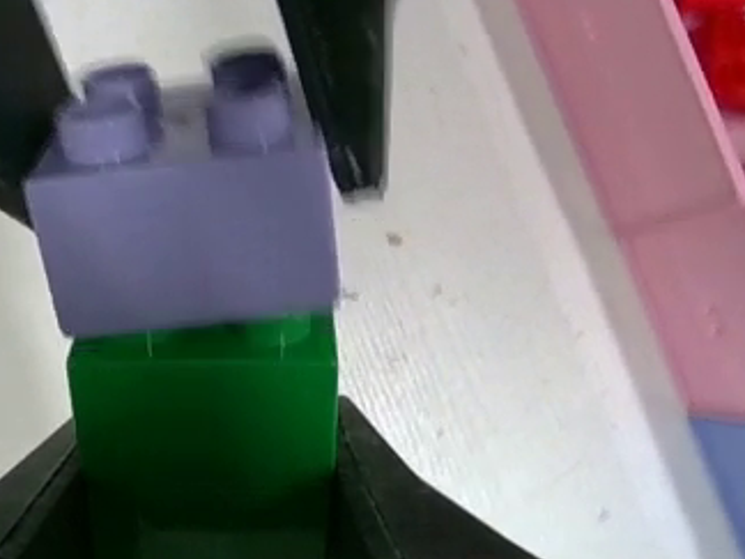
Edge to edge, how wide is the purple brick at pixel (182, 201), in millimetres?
31
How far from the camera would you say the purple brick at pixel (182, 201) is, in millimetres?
94
